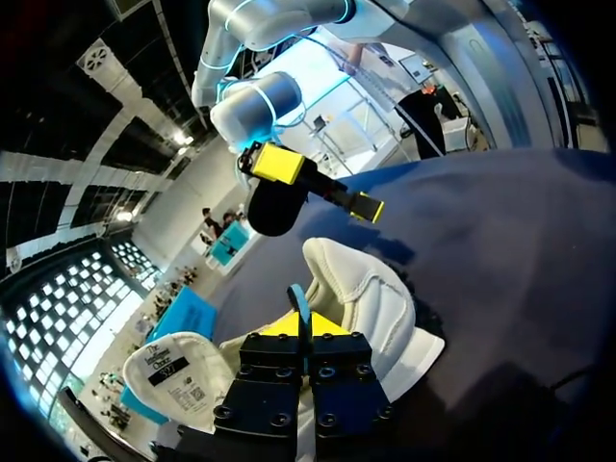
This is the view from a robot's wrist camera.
Prompt: Point <427, 390> — depth in m?
Response: 0.094 metres

Prompt: what is distance between the shoe at <370, 297> and point <464, 129>
Measure in m.
Response: 2.048 metres

Prompt: Camera-wise, point <470, 303> or point <382, 227>, which is closer?
Response: point <470, 303>

Prompt: Point <231, 263> is how far from the camera in m?
Response: 1.431 metres

Prompt: camera to the shoe at <370, 297> distance pls
Measure in m.
Response: 0.104 metres

Prompt: Would you say point <316, 66> sits under 0.63 metres away from the camera? Reply YES or NO.
Response: NO

Prompt: From the camera, how far is point <464, 129> in m?
Response: 1.232 metres

Prompt: distance camera point <163, 139>
Measure in m.
Response: 4.637 metres

